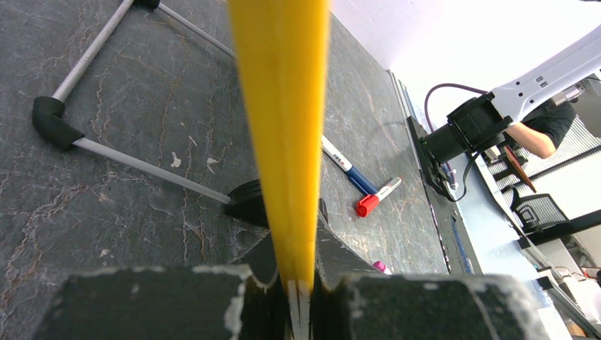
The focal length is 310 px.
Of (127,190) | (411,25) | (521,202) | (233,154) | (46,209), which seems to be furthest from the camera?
(521,202)

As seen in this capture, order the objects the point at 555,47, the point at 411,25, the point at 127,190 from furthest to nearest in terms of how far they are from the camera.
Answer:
the point at 555,47
the point at 411,25
the point at 127,190

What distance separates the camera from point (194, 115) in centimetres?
21.0

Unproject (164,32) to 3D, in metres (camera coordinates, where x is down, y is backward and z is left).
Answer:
(-0.106, -0.232, 0.107)

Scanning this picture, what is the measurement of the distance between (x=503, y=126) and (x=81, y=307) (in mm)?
579

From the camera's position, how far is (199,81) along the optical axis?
0.232 m

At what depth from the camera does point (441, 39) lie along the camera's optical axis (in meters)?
0.747

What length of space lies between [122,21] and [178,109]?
7.3 cm

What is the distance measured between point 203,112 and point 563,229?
13.471 ft

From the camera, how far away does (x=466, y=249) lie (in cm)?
47.8

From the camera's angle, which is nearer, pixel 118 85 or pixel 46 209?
pixel 46 209

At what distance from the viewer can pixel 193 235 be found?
164 millimetres

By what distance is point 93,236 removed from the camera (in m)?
0.130

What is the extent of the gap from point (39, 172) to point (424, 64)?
32.98 inches

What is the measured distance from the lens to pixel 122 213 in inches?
5.65

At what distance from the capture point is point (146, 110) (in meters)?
0.183

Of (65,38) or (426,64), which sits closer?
(65,38)

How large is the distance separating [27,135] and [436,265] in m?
0.389

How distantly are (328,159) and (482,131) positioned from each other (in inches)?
13.50

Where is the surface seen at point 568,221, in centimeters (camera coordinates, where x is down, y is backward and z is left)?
(52.2, -317.6, -275.0)

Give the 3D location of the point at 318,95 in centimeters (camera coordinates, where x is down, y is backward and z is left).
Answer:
(-1.0, -4.2, -0.2)

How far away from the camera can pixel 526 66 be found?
31.78 inches

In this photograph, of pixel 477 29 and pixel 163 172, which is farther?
pixel 477 29
